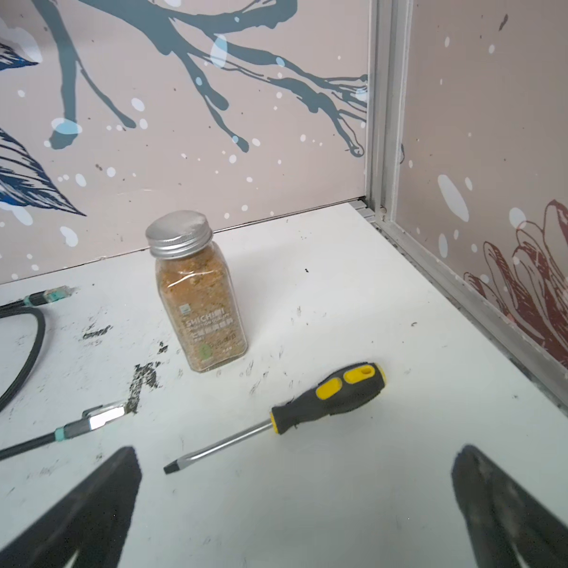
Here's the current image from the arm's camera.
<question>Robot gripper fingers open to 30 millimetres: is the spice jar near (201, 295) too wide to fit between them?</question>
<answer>yes</answer>
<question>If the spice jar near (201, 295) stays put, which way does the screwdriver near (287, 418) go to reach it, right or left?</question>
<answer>left</answer>
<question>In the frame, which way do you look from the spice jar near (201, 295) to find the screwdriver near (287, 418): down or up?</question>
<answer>down</answer>
